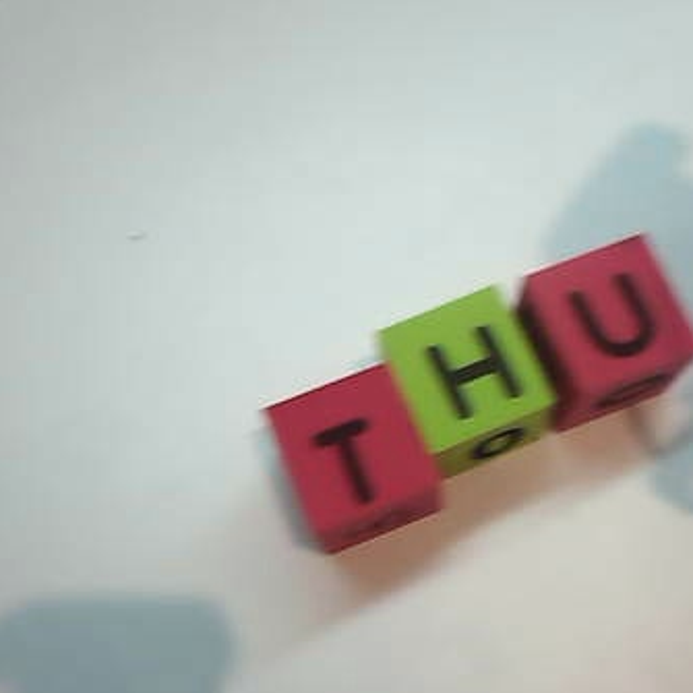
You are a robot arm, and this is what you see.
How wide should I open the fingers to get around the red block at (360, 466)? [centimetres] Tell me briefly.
4.8 cm wide.
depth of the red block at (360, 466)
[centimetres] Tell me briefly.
Somewhere near 33.3 cm.
